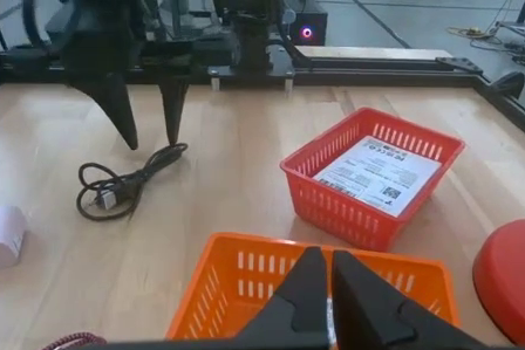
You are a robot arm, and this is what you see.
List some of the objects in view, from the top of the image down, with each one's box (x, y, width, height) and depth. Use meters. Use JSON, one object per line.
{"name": "red plastic basket", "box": [280, 108, 184, 143], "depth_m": 0.309}
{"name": "white paper label packet", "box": [314, 136, 127, 81], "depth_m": 0.360}
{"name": "black USB cable", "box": [76, 143, 112, 78], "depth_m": 0.348}

